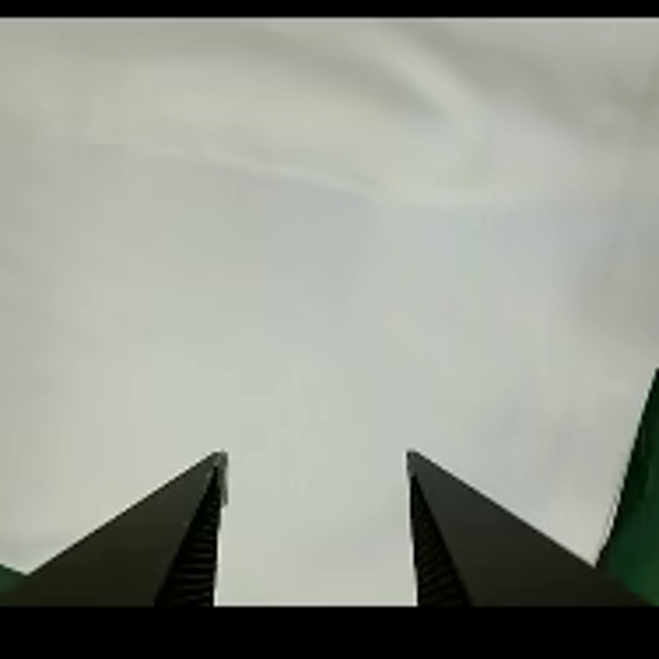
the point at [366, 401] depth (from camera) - 31 cm
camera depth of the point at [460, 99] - 25 cm
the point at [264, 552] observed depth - 35 cm
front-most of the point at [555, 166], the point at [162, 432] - The point at [555, 166]
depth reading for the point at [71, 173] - 30 cm
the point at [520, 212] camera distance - 26 cm
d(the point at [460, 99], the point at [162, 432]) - 18 cm
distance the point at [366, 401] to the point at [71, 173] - 14 cm
